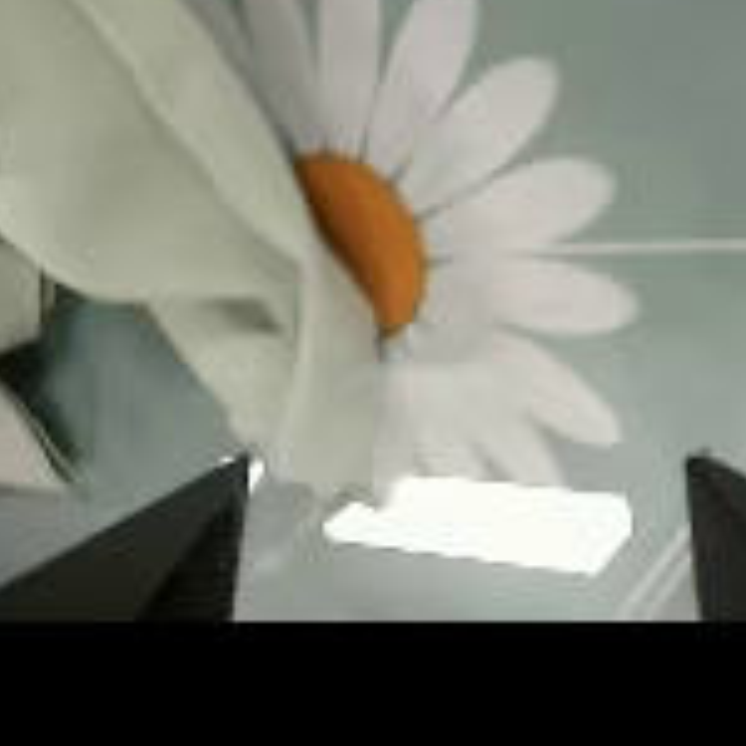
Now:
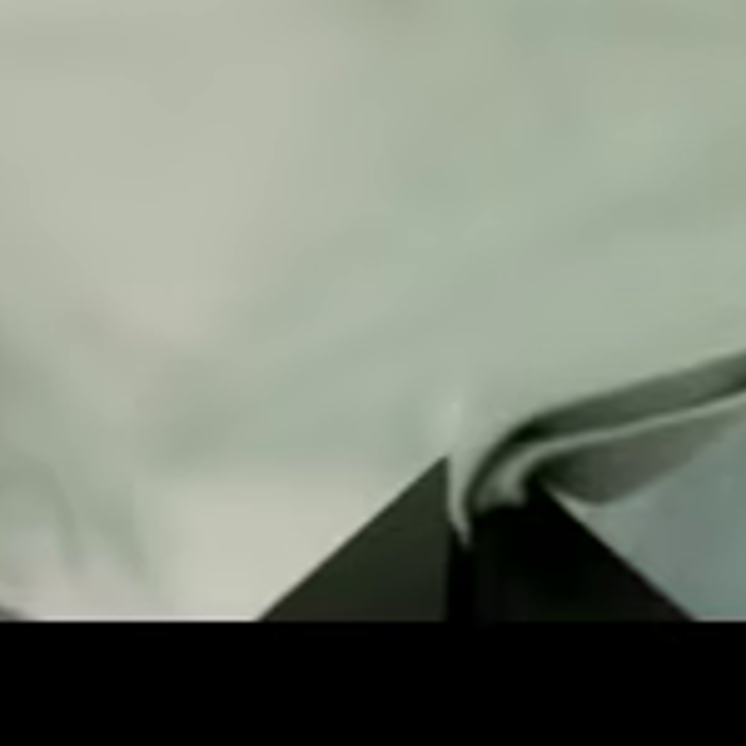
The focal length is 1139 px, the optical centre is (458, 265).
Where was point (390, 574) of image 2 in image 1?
on the gripper
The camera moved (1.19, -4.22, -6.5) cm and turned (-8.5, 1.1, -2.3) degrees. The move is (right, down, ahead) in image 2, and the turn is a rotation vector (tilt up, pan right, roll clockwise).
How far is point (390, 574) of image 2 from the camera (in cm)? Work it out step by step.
Same point in image 1: it moves with the camera, so can't triangulate
Estimated depth ≈ 14.3 cm
